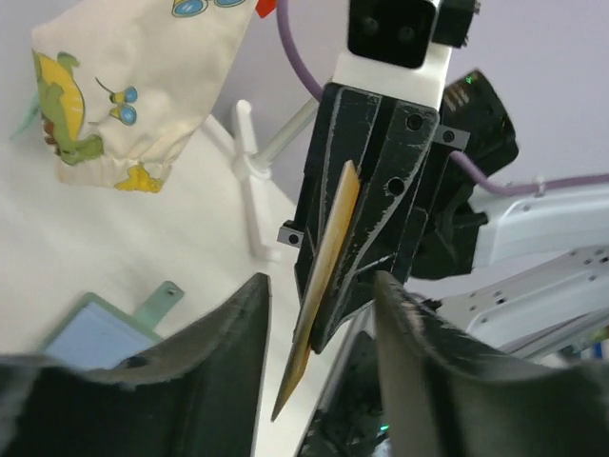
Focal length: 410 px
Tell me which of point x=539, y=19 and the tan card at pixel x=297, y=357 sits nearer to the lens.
the tan card at pixel x=297, y=357
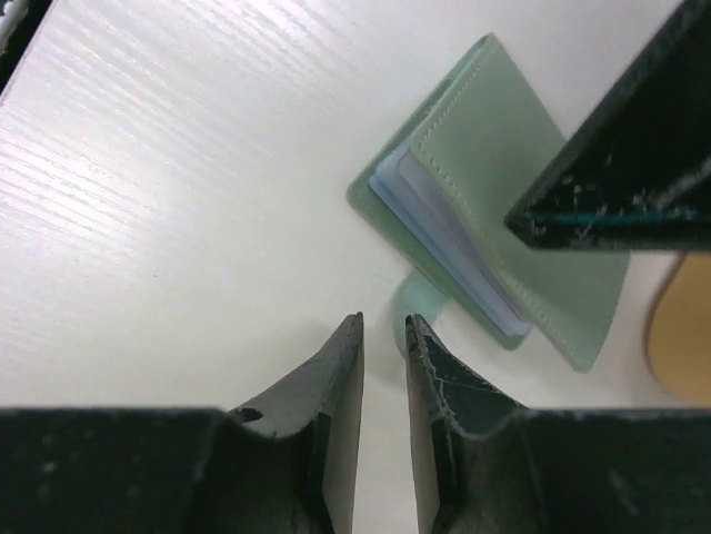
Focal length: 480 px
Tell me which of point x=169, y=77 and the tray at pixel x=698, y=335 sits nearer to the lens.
point x=169, y=77
